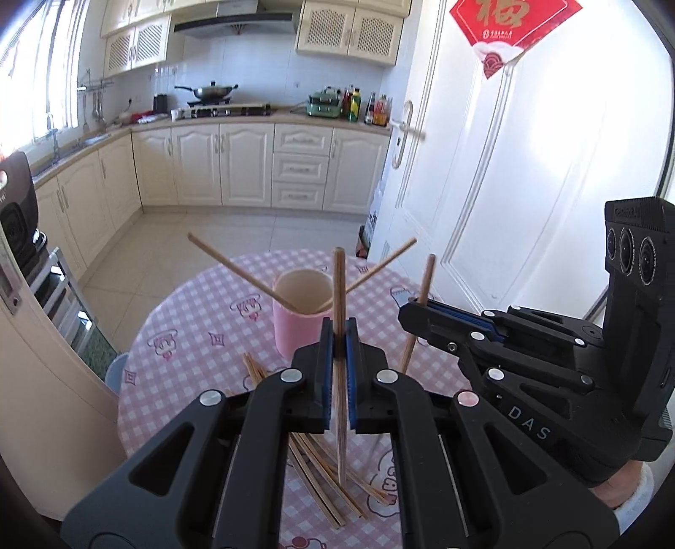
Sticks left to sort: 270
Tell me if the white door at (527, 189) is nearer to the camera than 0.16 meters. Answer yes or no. no
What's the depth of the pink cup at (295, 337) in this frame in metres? 0.292
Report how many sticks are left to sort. 270 sticks
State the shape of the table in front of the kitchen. The table is round.
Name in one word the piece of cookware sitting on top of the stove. Wok
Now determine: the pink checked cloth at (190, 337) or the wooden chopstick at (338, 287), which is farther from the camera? pink checked cloth
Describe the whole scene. Two black grippers are working over a table with a checked cloth, and the nearer one holds a wooden stick upright between its jaws. A pink cup with two sticks in it stands on the table, and more sticks lie in a pile in front of it. Behind is a kitchen with white cabinets, a stove and a range hood, with a white door on the right.
